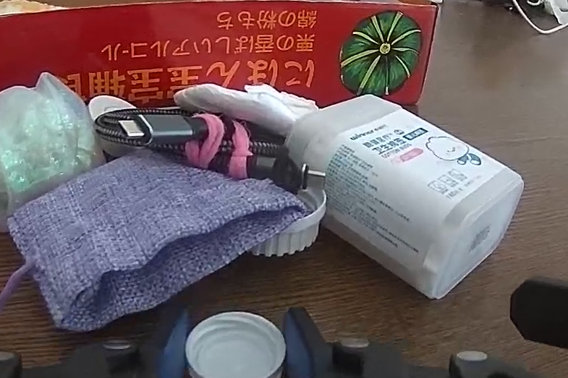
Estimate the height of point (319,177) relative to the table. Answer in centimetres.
3.2 centimetres
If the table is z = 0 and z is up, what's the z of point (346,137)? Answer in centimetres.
4.5 centimetres
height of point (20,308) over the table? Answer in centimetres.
0.0 centimetres
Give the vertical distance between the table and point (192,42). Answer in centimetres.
4.9 centimetres
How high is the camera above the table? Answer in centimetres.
13.6 centimetres
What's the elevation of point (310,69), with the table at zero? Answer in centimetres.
2.9 centimetres
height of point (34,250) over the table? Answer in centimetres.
2.4 centimetres
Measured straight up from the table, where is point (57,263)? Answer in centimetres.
2.6 centimetres
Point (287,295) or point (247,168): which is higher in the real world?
point (247,168)
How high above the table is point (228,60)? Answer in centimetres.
3.7 centimetres
